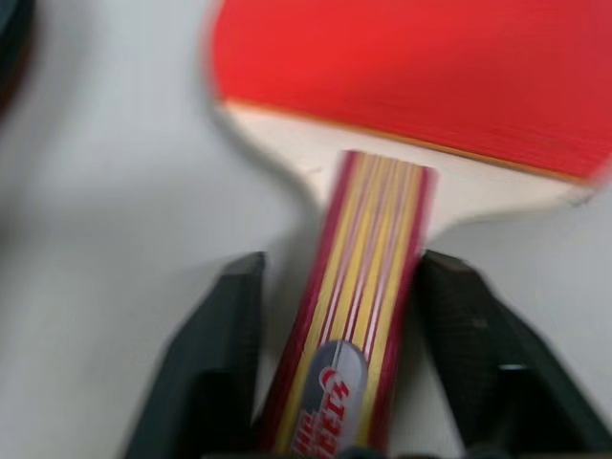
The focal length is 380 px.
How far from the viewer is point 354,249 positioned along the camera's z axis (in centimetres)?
9.1

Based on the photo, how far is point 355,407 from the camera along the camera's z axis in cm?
7.4

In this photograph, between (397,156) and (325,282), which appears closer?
(325,282)

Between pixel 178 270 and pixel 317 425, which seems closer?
pixel 317 425

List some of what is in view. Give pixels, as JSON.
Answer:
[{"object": "table tennis paddle", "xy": [402, 105]}]

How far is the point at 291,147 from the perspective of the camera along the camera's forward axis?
123 mm

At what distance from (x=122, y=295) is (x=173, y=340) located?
51 millimetres

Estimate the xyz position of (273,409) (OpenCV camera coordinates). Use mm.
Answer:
(-5, 36, 75)

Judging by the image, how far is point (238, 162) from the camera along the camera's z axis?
13.0 cm

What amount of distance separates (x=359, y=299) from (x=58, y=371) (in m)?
0.08

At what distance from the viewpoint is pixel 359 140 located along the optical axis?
12.3 centimetres

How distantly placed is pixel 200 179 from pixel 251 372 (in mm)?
75

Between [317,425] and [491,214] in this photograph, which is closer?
[317,425]

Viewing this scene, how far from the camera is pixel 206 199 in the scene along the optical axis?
0.12 m

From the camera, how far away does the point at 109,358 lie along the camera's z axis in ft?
0.33

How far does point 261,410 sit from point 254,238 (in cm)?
5.4

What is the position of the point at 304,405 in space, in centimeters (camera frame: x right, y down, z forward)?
(0.1, 3.5, 7.4)

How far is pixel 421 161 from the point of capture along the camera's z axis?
12.0cm
